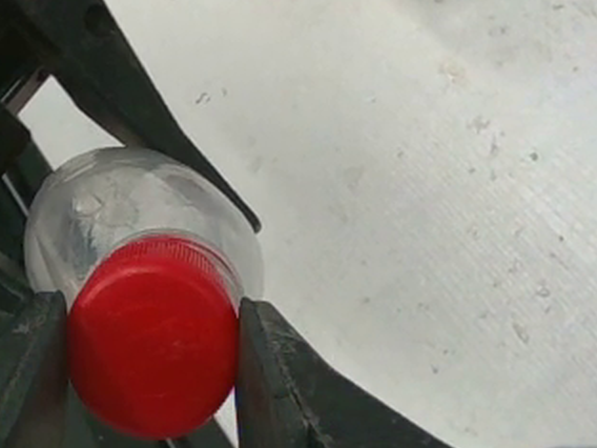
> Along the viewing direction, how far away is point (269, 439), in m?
0.104 m.
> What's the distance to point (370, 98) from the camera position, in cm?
49.2 cm.
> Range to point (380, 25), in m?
0.502 m.
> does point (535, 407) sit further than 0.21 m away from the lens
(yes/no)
Yes.
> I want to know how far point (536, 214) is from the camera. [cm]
44.8 cm.
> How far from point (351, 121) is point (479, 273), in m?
0.114 m.
